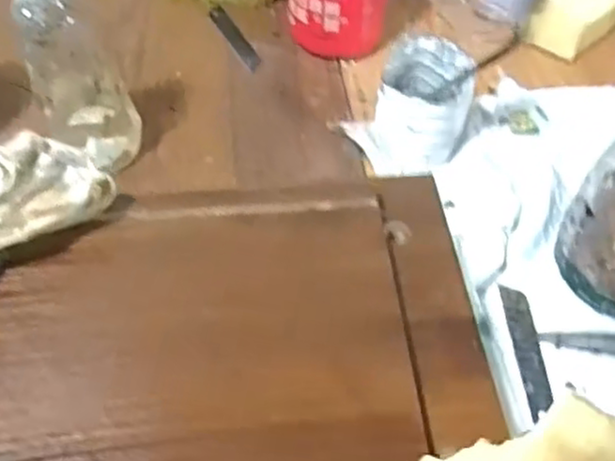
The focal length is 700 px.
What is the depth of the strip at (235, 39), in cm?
61.7
